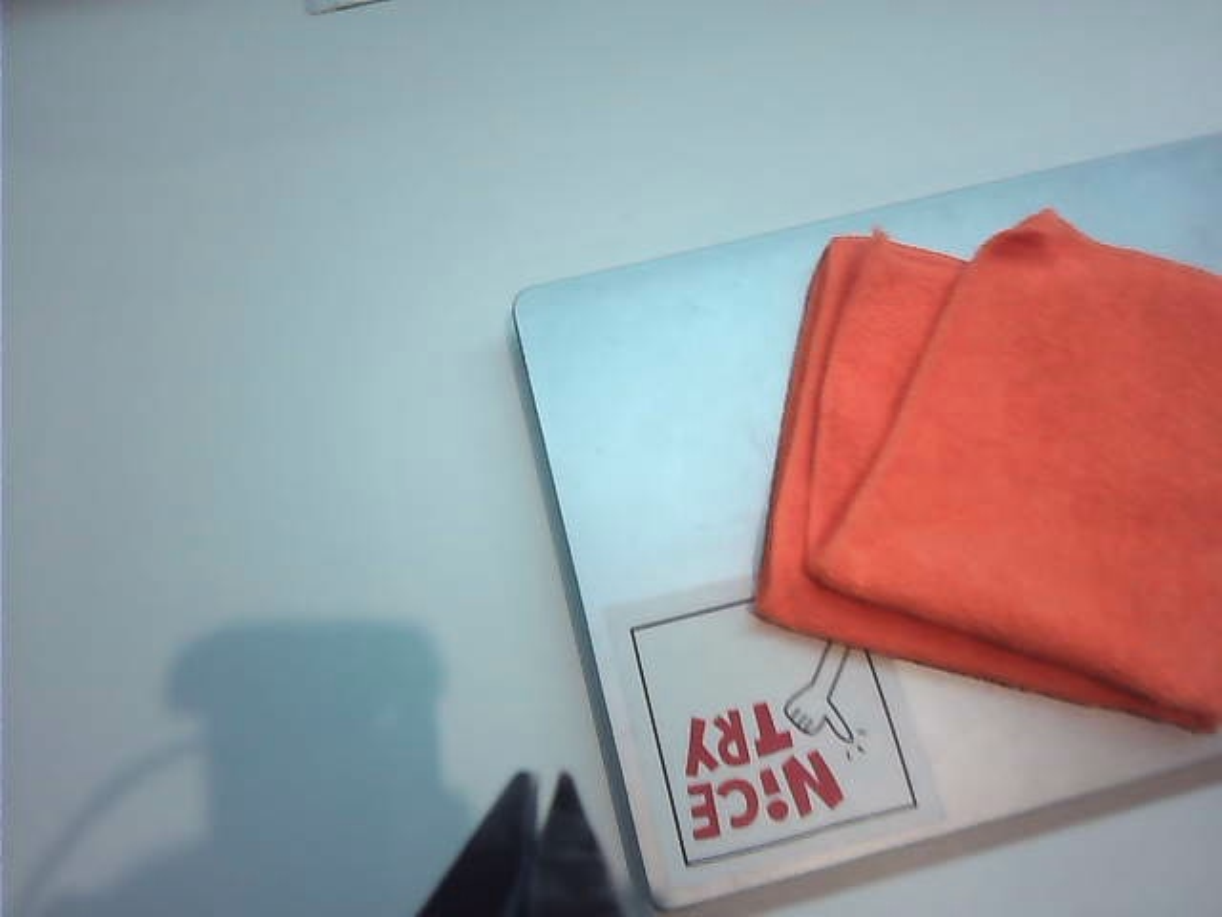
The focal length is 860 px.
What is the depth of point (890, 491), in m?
0.291
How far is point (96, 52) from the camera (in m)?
0.404
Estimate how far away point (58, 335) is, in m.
0.357
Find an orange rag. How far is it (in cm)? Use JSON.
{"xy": [999, 482], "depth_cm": 29.5}
